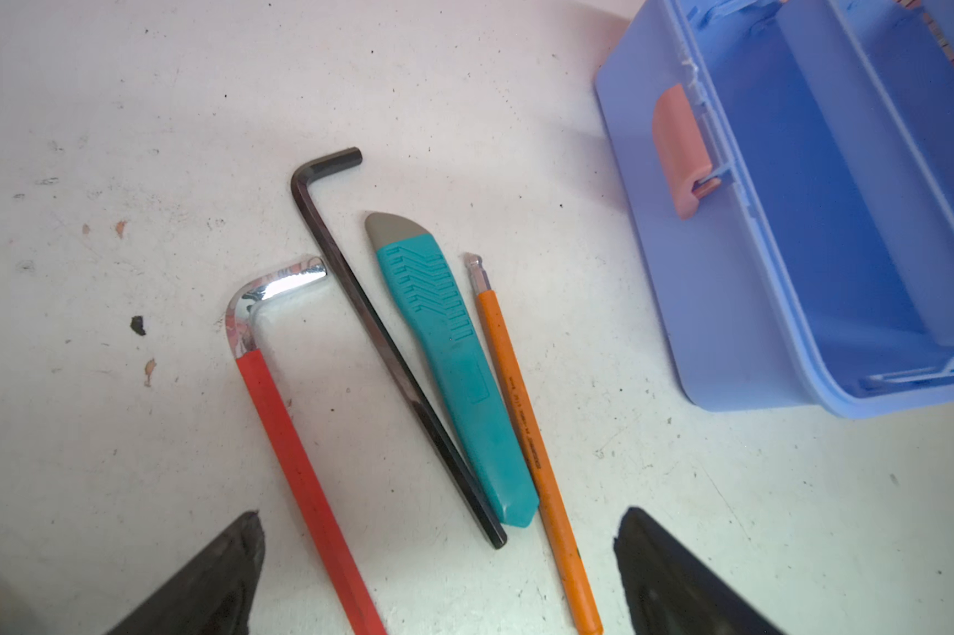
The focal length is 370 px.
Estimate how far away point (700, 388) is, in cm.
21.4
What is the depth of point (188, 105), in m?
0.191
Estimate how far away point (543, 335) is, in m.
0.212
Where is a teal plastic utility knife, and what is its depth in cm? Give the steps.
Position in the image: (421, 283)
Opposite edges: (434, 376), (484, 354)
Apparent size = sqrt((484 - 434)^2 + (376 - 354)^2) = 55 px
Physical size ≈ 2.7 cm
Depth = focal length * physical size / apparent size = 370 * 2.7 / 55 = 18.2 cm
